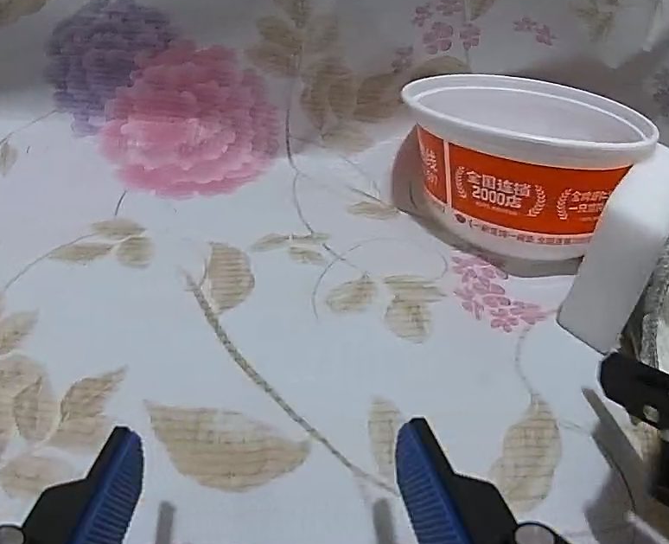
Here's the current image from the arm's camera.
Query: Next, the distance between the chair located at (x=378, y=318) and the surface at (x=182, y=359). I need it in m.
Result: not visible
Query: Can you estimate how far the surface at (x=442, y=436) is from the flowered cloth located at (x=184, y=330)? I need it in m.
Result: 0.108m
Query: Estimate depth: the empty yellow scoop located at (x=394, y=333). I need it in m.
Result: not visible
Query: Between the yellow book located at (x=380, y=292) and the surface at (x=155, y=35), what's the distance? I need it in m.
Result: not found
